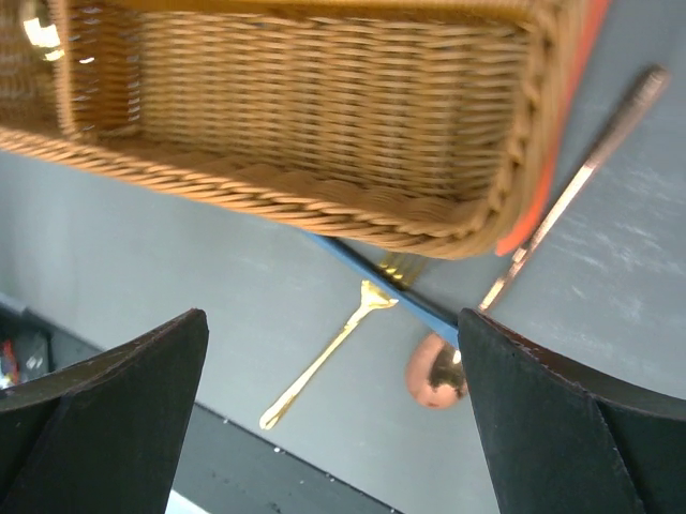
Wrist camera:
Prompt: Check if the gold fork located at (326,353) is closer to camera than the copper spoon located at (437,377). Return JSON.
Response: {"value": false}

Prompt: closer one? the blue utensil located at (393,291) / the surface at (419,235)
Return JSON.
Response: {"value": "surface at (419,235)"}

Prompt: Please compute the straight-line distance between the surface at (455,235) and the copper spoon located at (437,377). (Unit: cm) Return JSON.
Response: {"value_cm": 10.6}

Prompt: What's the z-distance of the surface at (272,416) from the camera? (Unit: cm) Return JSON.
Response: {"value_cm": 34.0}

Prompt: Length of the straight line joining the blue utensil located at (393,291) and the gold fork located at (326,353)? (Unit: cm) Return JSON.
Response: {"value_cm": 7.6}

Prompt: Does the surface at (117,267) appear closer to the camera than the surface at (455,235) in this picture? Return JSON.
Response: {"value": false}

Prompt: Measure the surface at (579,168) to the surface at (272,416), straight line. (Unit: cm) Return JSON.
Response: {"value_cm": 27.9}

